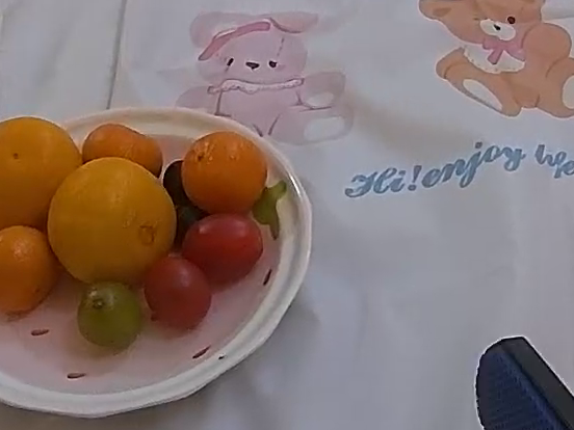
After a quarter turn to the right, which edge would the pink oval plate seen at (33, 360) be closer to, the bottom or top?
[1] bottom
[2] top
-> [2] top
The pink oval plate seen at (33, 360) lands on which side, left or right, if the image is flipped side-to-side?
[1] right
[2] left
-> [1] right
